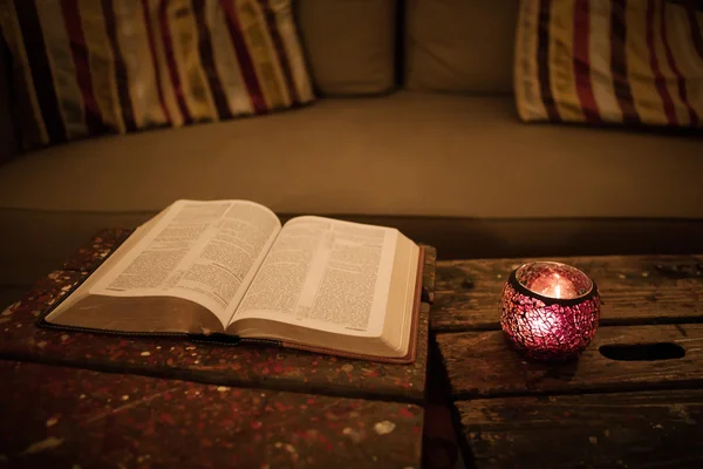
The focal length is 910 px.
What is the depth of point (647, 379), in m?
0.755
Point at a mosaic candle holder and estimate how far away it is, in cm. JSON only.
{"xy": [550, 311], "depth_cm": 73.9}
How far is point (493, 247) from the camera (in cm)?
103.3
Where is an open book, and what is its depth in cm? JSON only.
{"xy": [256, 281], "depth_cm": 80.3}
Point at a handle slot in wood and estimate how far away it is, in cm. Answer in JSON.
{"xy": [642, 352], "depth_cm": 89.5}
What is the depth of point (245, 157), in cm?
113.4
